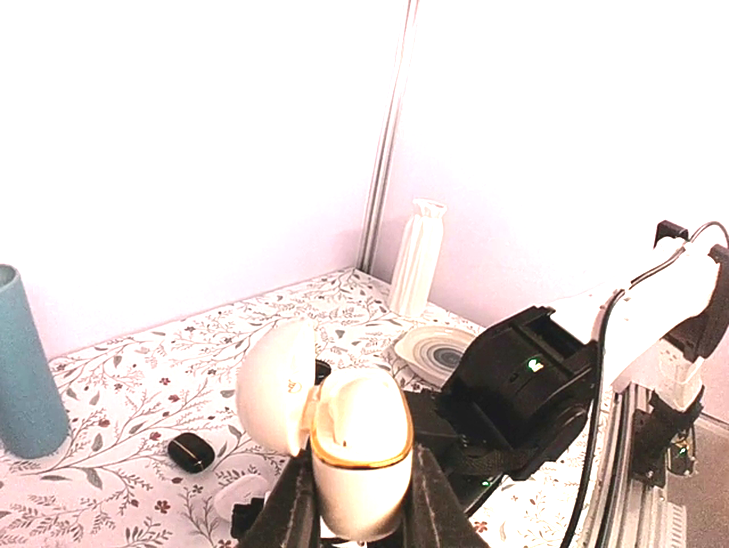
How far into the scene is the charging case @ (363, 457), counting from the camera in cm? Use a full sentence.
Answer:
In camera coordinates, the charging case @ (363, 457) has a depth of 7.0 cm.
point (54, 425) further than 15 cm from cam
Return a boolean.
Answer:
True
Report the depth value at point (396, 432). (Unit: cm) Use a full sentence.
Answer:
Along the camera's viewing axis, point (396, 432) is 7.5 cm out.
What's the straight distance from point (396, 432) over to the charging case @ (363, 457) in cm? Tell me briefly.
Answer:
Straight-line distance, point (396, 432) to the charging case @ (363, 457): 0.9 cm.
